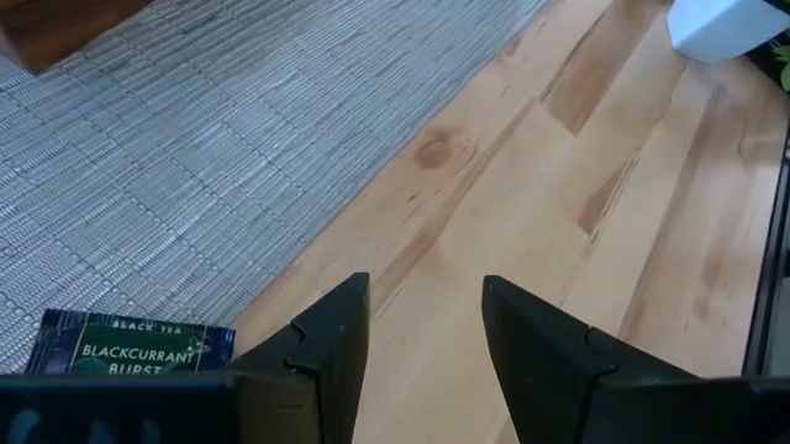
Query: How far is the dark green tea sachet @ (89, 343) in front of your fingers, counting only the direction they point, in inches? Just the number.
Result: 1.0
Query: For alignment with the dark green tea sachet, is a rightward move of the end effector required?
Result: no
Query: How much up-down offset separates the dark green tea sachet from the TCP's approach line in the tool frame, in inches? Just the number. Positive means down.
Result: +1.4
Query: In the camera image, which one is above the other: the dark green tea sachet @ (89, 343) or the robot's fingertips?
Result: the robot's fingertips
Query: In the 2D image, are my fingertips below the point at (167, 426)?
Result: no
